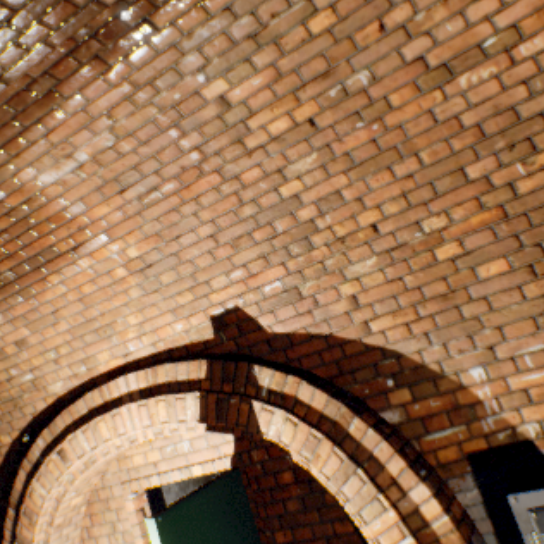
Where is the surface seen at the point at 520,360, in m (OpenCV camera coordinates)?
(1.39, 0.49, 3.18)

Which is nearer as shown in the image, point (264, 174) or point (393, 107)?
point (393, 107)

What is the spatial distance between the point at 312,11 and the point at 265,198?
1115 mm

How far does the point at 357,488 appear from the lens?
10.8 feet

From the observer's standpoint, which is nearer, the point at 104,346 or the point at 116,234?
the point at 116,234

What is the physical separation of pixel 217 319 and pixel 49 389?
1806 mm

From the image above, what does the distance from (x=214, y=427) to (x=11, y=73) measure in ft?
8.43

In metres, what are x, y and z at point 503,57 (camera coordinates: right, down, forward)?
(1.08, -1.01, 2.61)

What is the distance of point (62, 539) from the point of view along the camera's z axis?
4688mm

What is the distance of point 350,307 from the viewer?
11.5 ft

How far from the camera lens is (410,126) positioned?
2.89 meters

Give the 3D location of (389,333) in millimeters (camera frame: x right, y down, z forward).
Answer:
(721, 374, 3454)

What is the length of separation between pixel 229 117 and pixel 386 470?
220cm

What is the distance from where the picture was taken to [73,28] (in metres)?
2.21

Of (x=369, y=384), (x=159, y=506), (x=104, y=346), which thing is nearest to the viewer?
(x=369, y=384)

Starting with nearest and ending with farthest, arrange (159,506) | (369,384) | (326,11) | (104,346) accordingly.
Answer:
1. (326,11)
2. (369,384)
3. (104,346)
4. (159,506)

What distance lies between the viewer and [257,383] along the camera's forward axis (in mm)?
3649

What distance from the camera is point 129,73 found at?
264cm

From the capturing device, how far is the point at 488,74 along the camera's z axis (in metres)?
2.67

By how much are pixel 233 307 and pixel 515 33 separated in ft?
7.44

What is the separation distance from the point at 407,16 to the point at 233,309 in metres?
2.08

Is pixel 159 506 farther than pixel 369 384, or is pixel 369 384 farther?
pixel 159 506

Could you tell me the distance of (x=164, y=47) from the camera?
2.54 metres
